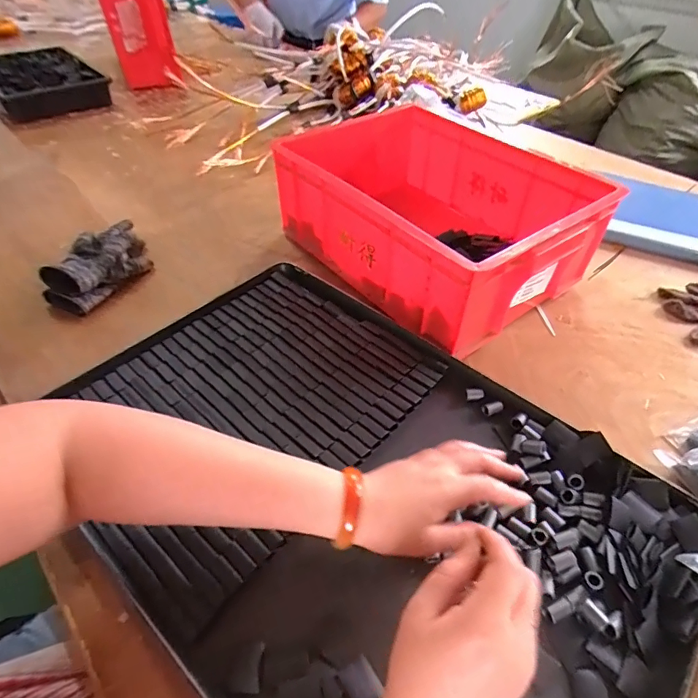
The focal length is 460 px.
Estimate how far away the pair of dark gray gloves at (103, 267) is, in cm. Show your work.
Edge pixels: (46, 302), (140, 237)
Physical size ≈ 16.3 cm
Apparent size = √((140 - 46)² + (302 - 237)²) = 114 px
Depth = focal length × physical size / apparent size = 460 × 16.3 / 114 = 65.8 cm
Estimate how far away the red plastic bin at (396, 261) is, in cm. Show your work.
Edge pixels: (277, 140), (566, 291)
Physical size ≈ 47.5 cm
Apparent size = √((566 - 277)² + (291 - 140)²) = 326 px
Depth = focal length × physical size / apparent size = 460 × 47.5 / 326 = 67.0 cm
